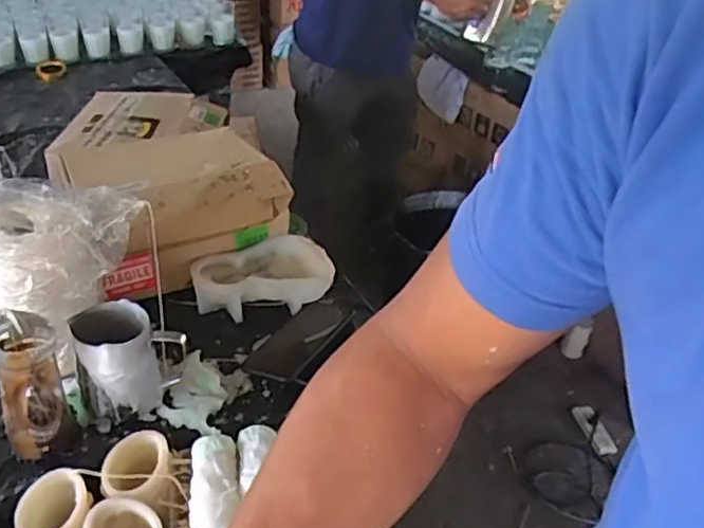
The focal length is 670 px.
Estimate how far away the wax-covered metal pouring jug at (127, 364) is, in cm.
73.6
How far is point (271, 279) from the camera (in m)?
0.878
